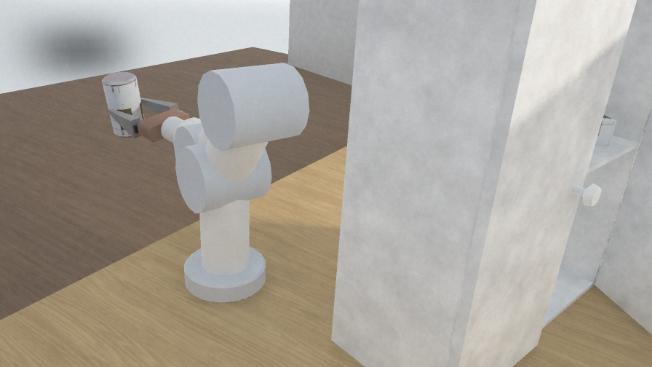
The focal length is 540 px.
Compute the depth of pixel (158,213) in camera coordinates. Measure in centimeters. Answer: Roughly 280.8 centimetres.
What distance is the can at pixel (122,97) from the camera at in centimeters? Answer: Roughly 107.4 centimetres.
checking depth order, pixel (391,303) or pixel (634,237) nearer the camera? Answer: Pixel (391,303).
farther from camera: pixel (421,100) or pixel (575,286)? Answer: Pixel (575,286).
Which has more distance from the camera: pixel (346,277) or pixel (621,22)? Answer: Pixel (346,277).
